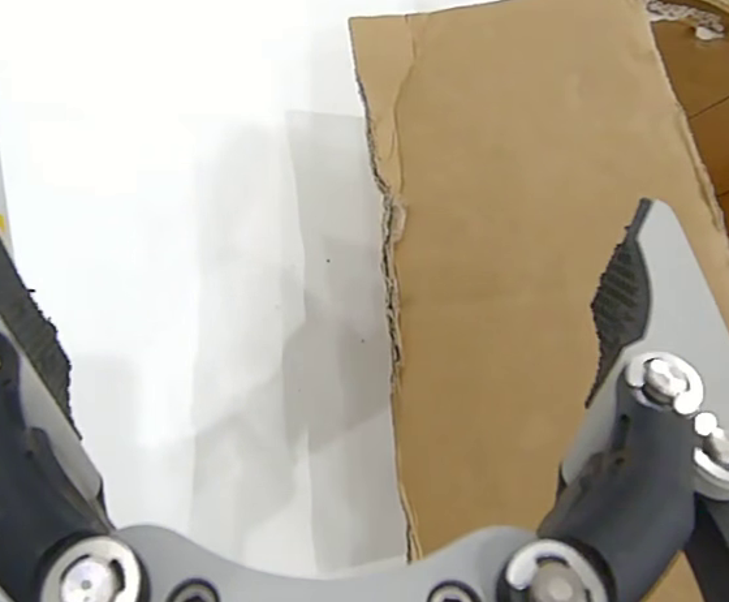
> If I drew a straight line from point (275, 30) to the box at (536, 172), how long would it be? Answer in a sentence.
The distance is about 0.189 m.
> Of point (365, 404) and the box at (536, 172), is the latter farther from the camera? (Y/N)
N.
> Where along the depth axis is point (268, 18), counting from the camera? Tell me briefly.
Looks like 0.341 m.
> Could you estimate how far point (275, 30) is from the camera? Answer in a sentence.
The camera is 0.340 m from point (275, 30).
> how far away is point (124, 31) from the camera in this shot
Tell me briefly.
Roughly 0.289 m.
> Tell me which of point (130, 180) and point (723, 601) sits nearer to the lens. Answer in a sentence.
I'd say point (723, 601).
